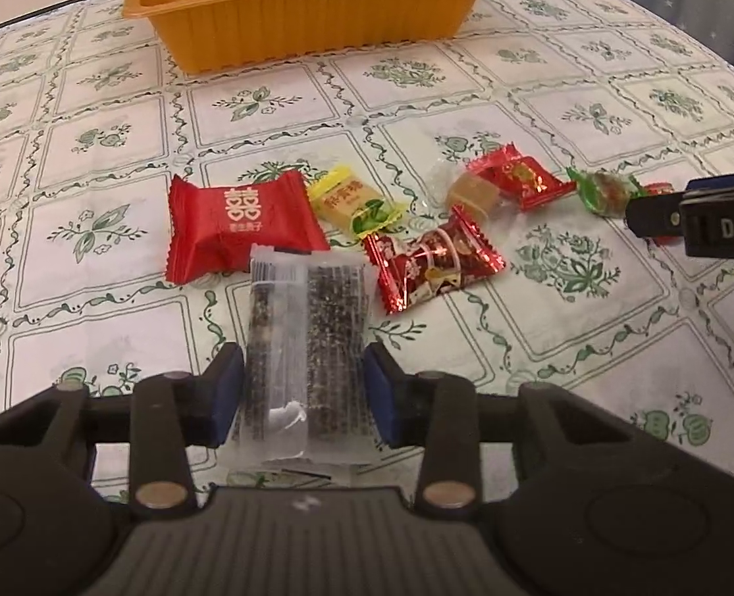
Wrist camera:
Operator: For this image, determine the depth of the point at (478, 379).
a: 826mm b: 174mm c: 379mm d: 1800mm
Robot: b: 174mm
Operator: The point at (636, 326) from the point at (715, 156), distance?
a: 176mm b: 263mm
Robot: a: 176mm
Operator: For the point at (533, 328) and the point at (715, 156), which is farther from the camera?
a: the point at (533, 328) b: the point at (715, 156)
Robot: b: the point at (715, 156)
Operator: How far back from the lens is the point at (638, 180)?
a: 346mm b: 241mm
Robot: b: 241mm
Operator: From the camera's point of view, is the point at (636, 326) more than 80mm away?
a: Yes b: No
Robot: a: Yes
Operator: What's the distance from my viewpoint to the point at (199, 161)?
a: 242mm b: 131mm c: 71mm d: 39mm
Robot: a: 242mm
